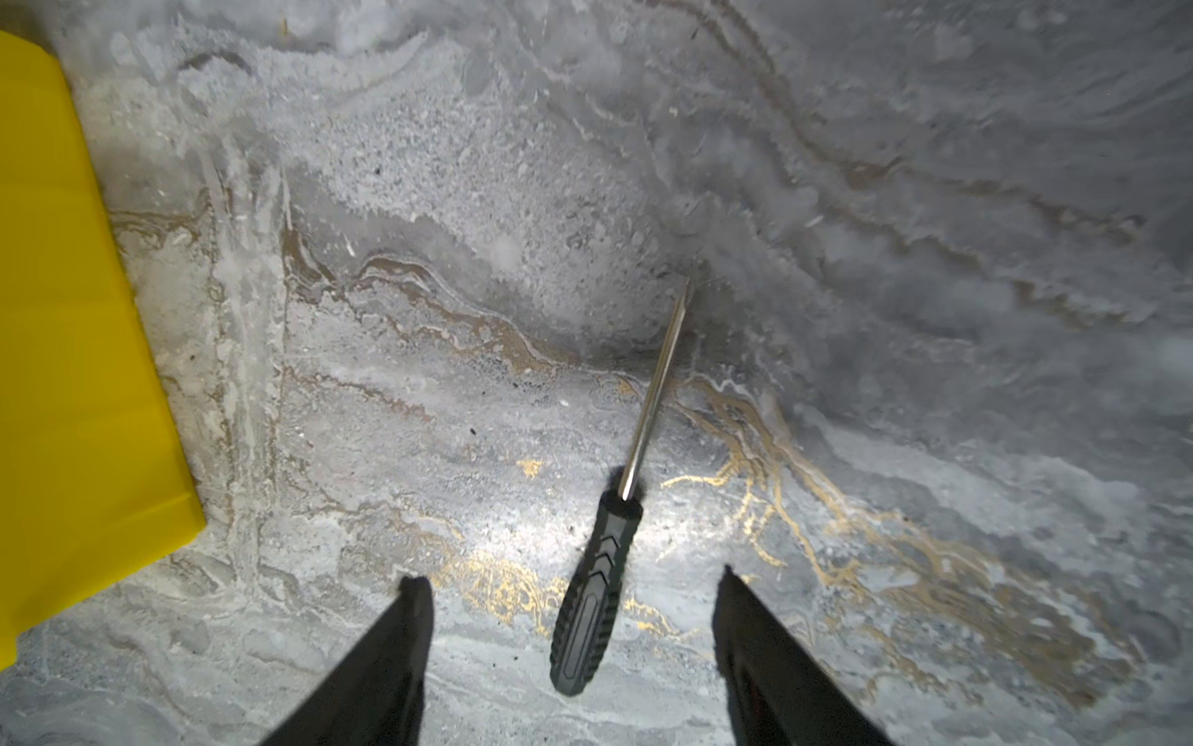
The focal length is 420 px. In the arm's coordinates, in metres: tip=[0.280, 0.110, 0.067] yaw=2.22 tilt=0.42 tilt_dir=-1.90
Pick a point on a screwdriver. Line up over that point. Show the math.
Screwdriver: at (590, 602)
Going straight down, the gripper lands at: (619, 509)
Offset right in the image: about -0.009 m
Offset up in the image: about -0.032 m
Image right, in the arm's axes = (cos(yaw), sin(yaw)) = (cos(2.22), sin(2.22)) = (-0.605, 0.797)
Image up, in the arm's axes = (-sin(yaw), cos(yaw)) = (-0.797, -0.605)
Move = offset right * image right + offset up * image up = -0.009 * (-0.605, 0.797) + (-0.032) * (-0.797, -0.605) = (0.031, 0.012) m
New position = tip + move = (0.280, 0.110) + (0.031, 0.012) = (0.311, 0.122) m
Length of the move = sqrt(0.031^2 + 0.012^2) = 0.033 m
Lined up already (within 0.02 m)? 0.033 >= 0.02, so no
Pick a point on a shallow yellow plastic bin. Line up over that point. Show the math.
Shallow yellow plastic bin: at (101, 508)
Going straight down, the gripper lands at: (619, 509)
Offset right in the image: about -0.217 m
Offset up in the image: about -0.016 m
Image right, in the arm's axes = (cos(yaw), sin(yaw)) = (cos(2.22), sin(2.22)) = (-0.605, 0.797)
Image up, in the arm's axes = (-sin(yaw), cos(yaw)) = (-0.797, -0.605)
Move = offset right * image right + offset up * image up = -0.217 * (-0.605, 0.797) + (-0.016) * (-0.797, -0.605) = (0.144, -0.163) m
New position = tip + move = (0.280, 0.110) + (0.144, -0.163) = (0.424, -0.053) m
Length of the move = sqrt(0.144^2 + (-0.163)^2) = 0.217 m
Lined up already (within 0.02 m)? 0.217 >= 0.02, so no
